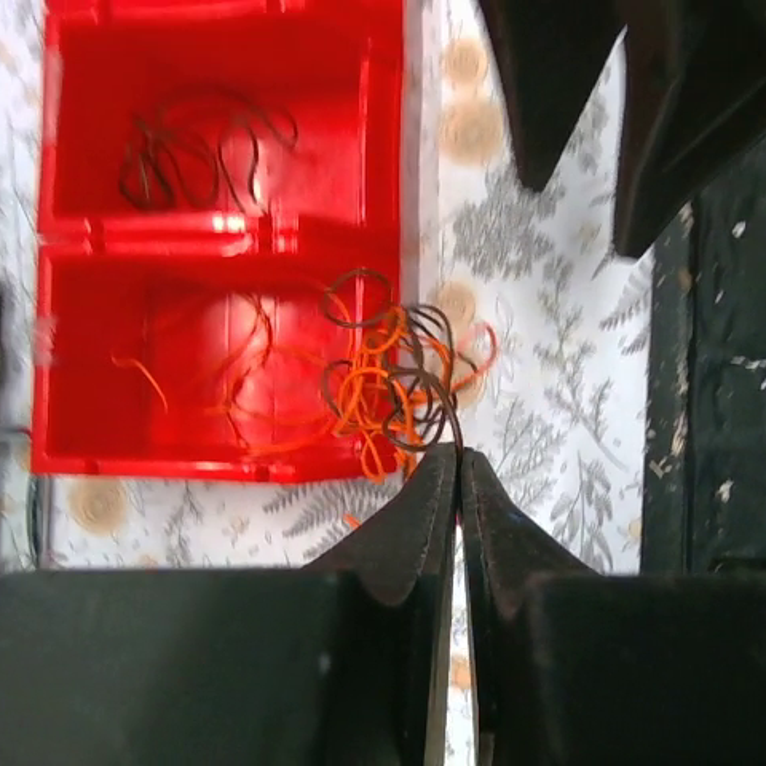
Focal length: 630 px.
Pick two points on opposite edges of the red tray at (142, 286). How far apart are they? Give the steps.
True size ~ 18.1 cm
Opposite edges: (40, 233), (398, 242)
Apparent size = sqrt((398 - 40)**2 + (242 - 233)**2) = 358 px
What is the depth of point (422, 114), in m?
0.376
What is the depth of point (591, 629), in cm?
3.7
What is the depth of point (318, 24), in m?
0.314
